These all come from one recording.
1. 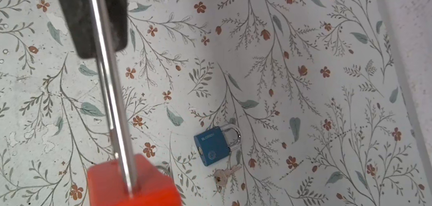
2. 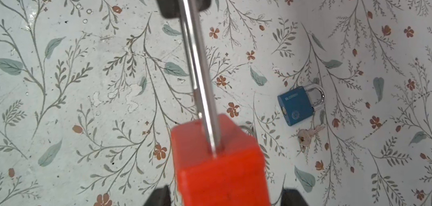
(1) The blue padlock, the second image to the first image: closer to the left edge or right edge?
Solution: Left edge.
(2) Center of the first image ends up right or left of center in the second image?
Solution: Right.
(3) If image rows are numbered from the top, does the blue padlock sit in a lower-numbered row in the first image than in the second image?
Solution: No.
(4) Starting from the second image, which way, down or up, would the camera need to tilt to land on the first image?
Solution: Up.
